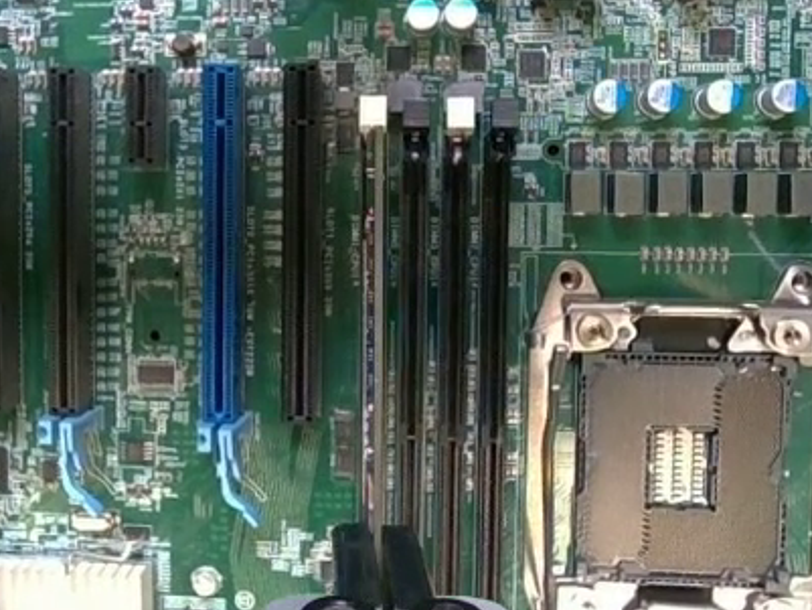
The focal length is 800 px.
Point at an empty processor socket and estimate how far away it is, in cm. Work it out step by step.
Pixel: (683, 463)
Opposite edges: (677, 582), (686, 357)
Span in pixels = sqrt((686 - 677)^2 + (582 - 357)^2) = 225 px
True span ≈ 5.7 cm
Depth = focal length * true span / span in pixels = 800 * 5.7 / 225 = 20.3 cm
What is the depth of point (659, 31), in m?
0.198
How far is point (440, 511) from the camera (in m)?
0.205
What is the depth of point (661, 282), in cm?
20.0
